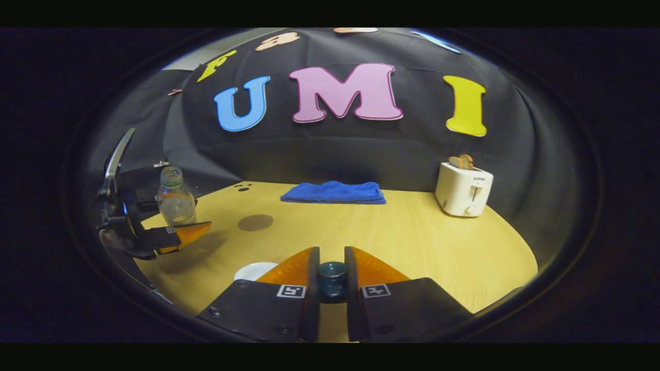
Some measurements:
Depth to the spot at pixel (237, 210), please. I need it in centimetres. Its depth is about 50.0 cm.
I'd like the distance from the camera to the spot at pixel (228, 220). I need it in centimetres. 43.5 cm or so.
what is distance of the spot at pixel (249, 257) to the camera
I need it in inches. I'd say 11.3 in.
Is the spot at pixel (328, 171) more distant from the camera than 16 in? yes
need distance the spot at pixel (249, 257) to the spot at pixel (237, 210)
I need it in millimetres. Around 273 mm.
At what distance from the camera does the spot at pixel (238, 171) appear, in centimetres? 75.0 cm from the camera.
